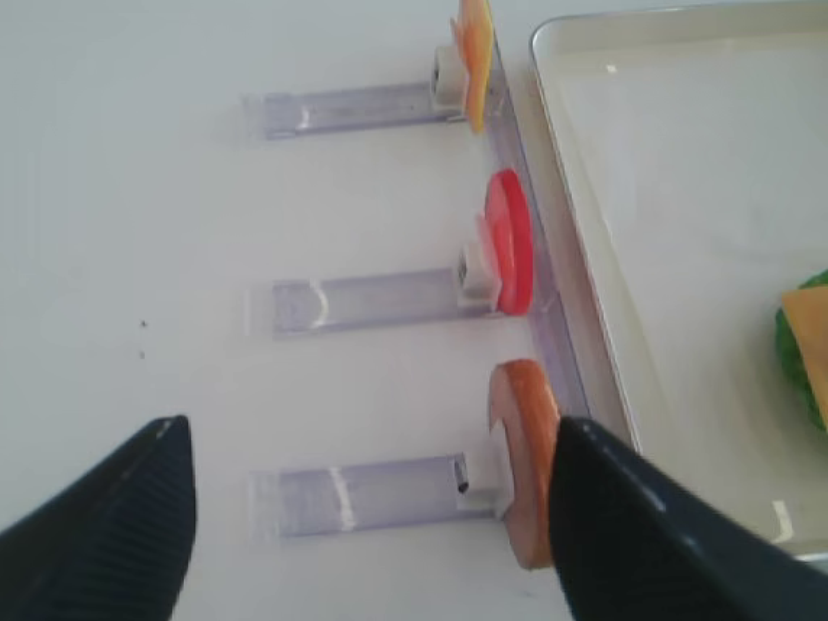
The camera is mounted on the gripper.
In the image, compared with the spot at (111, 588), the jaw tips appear higher.
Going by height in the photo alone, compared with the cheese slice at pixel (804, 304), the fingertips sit lower.
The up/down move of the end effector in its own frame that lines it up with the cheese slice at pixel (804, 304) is 74mm down.
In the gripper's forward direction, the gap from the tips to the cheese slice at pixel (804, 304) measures 231mm.
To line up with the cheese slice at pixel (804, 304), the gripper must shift right.
